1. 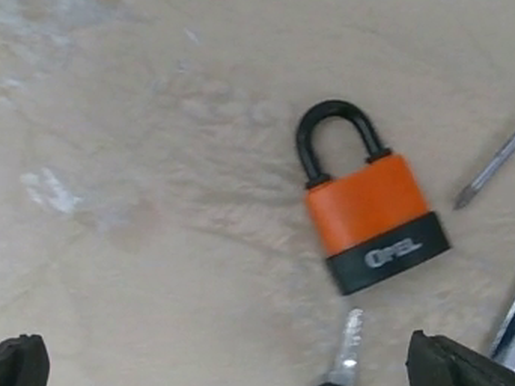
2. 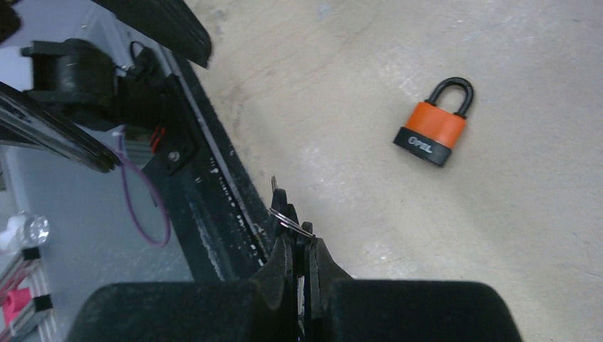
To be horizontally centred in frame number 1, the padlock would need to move left.
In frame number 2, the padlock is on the right.
